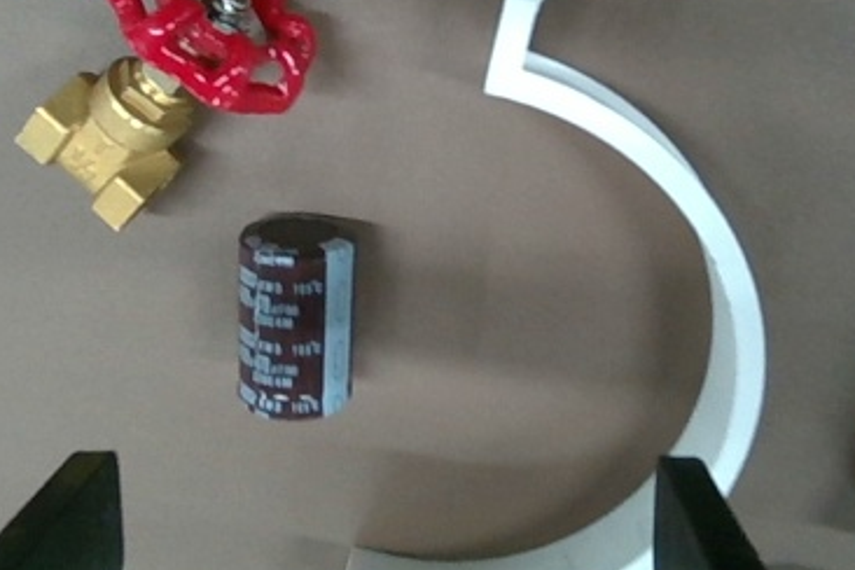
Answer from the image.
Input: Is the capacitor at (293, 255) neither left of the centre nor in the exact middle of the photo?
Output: No
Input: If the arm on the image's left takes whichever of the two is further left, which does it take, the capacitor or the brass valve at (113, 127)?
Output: The brass valve
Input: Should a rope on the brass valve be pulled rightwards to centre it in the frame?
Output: Yes
